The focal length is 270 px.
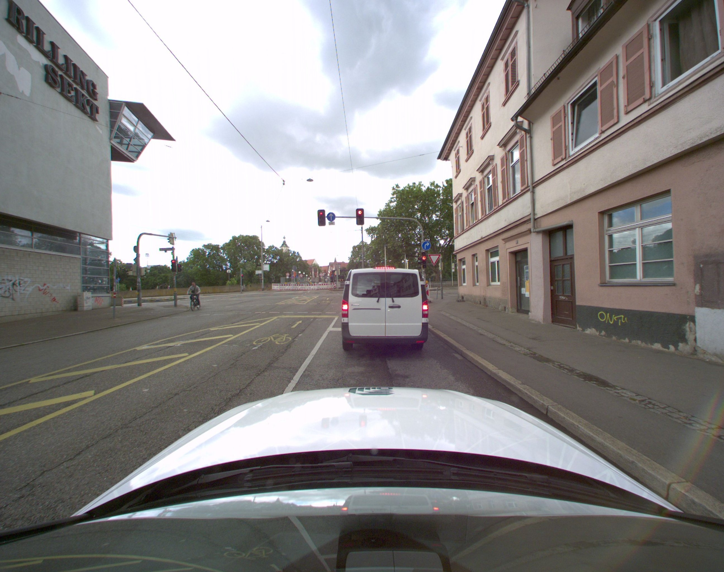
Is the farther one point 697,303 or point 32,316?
point 32,316

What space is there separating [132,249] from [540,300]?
2683cm

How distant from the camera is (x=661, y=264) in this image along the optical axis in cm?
563

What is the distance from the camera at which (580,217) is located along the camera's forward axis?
290 inches

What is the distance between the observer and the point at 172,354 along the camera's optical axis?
604cm

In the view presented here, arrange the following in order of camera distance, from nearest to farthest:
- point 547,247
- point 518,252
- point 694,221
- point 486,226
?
point 694,221
point 547,247
point 518,252
point 486,226

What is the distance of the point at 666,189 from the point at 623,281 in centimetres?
209

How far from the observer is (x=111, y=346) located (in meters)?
6.91

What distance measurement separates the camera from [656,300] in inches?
217

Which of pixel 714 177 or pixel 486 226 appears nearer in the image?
pixel 714 177

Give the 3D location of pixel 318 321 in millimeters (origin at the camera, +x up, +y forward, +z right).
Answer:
(-1426, 10707, -1904)

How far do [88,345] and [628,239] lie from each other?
13.8 metres

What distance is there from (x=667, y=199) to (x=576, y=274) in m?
2.71

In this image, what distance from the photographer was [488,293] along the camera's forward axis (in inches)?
542

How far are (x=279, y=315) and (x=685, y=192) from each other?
12498 mm

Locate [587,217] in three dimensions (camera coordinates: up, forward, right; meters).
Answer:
(1.74, 7.16, 5.83)

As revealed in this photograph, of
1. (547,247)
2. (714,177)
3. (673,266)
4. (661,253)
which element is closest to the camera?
(714,177)

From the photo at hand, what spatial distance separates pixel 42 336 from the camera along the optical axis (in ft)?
30.7

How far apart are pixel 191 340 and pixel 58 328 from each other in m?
8.27

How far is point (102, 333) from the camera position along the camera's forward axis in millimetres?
9551

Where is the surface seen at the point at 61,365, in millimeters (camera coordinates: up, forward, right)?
(-1580, 5360, -6042)

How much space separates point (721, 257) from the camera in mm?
4489
